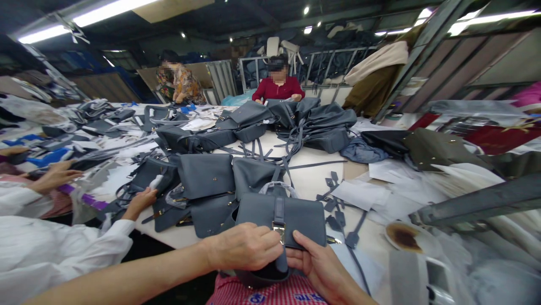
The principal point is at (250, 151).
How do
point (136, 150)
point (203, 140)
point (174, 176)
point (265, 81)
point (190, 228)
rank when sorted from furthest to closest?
point (265, 81) → point (136, 150) → point (203, 140) → point (174, 176) → point (190, 228)

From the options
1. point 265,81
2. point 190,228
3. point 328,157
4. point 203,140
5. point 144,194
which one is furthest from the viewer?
point 265,81

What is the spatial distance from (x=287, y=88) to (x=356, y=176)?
1.297m

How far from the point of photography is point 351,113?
79.7cm

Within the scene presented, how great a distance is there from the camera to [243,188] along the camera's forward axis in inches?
19.75

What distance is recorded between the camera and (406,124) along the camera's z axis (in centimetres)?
110.3

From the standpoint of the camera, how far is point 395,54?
2.204ft

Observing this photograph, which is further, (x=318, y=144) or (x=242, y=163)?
(x=318, y=144)

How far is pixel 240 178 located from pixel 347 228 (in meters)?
0.448

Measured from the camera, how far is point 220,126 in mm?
1019

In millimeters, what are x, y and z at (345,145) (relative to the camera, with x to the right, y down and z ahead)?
(570, -49, 802)

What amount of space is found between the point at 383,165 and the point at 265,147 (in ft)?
2.125

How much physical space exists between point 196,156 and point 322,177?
635mm

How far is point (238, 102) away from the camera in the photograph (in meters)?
1.982

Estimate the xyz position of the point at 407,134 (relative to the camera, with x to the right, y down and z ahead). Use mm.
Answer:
(800, -115, 678)

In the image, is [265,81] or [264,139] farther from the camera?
[265,81]

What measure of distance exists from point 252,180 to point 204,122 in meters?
1.003

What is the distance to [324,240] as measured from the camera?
0.835 ft

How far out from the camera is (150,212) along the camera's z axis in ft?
1.994

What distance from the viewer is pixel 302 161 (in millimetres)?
758

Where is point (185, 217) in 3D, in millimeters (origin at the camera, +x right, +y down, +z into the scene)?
(-267, 360, 541)

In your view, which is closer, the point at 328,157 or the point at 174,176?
the point at 174,176

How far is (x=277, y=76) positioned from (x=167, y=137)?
127.0 cm
